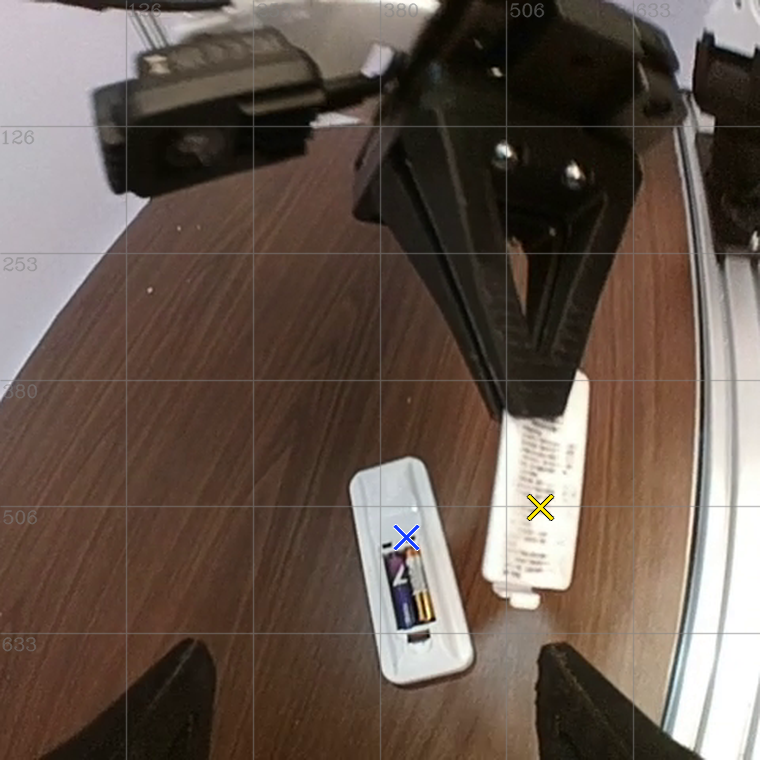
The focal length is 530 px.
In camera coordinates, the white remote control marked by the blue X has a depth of 29.1cm.
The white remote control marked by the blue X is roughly 4.9cm across.
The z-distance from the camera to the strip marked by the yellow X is 11.8cm.
